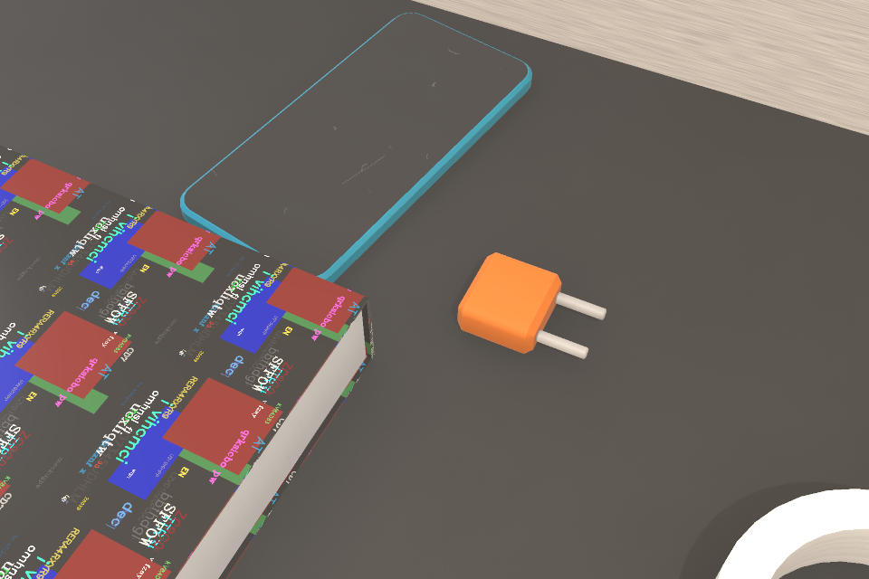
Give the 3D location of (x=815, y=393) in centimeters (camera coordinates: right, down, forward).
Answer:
(13.4, 3.7, 36.0)

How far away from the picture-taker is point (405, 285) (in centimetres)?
39.0

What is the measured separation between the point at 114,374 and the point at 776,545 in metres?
0.209

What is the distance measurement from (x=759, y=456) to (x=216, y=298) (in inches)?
7.50

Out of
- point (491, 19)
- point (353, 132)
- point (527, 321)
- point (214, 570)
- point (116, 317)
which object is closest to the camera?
point (214, 570)

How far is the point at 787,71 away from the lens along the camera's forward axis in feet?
2.202

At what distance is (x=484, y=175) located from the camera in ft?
1.397

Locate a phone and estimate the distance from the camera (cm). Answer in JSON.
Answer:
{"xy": [358, 146], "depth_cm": 42.5}

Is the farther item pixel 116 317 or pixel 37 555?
pixel 116 317

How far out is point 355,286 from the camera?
0.389m

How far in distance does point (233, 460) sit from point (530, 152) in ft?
0.648

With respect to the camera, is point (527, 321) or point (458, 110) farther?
point (458, 110)

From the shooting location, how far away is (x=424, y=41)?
467 mm

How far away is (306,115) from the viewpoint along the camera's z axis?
1.431ft

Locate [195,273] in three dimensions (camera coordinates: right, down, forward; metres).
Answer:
(-0.081, -0.005, 0.348)

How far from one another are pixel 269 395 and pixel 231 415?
1.3 centimetres

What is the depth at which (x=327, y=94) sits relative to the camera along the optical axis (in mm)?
444

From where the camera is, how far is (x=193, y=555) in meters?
0.293
